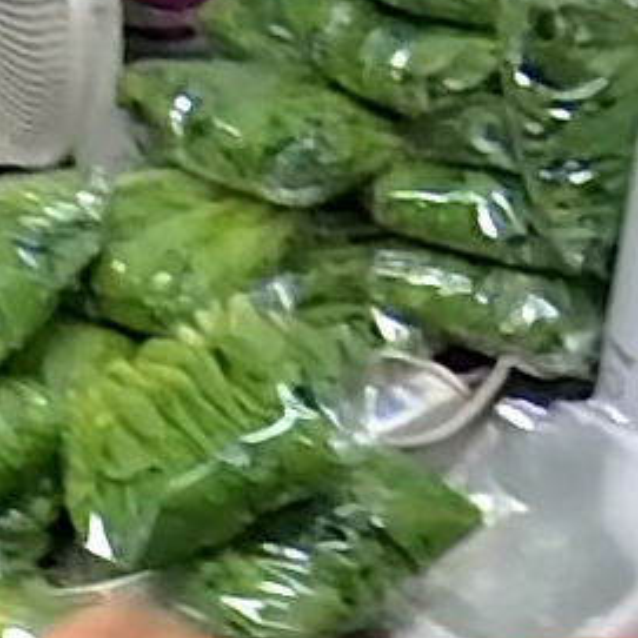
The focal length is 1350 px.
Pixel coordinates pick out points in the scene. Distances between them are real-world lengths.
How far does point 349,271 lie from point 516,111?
0.612 feet

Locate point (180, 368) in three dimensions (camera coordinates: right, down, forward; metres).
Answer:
(-0.088, 0.032, 0.866)

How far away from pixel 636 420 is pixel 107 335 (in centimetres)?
38.7

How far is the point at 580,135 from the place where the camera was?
933 millimetres

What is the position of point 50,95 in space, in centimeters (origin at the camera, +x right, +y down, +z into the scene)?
(-19.4, -16.1, 100.6)

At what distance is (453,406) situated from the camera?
99.2cm

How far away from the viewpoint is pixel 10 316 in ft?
2.846

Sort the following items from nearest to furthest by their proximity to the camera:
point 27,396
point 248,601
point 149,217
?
point 248,601, point 27,396, point 149,217

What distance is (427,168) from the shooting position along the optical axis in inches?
40.54

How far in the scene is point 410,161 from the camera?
1.032 meters

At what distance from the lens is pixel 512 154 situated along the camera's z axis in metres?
0.981

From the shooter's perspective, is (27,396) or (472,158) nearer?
(27,396)

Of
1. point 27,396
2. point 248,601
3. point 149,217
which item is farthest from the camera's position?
point 149,217

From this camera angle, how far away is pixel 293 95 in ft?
3.330

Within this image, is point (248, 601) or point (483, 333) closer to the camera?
point (248, 601)

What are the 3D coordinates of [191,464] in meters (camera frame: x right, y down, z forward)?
(-0.074, 0.085, 0.783)

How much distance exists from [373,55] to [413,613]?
1.402 ft

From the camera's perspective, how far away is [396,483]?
836mm

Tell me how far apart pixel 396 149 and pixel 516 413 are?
0.218 meters

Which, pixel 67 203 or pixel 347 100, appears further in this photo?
pixel 347 100

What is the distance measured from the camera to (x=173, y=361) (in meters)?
0.886

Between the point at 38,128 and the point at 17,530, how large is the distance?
0.320m

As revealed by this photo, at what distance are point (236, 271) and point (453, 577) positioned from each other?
0.846 feet
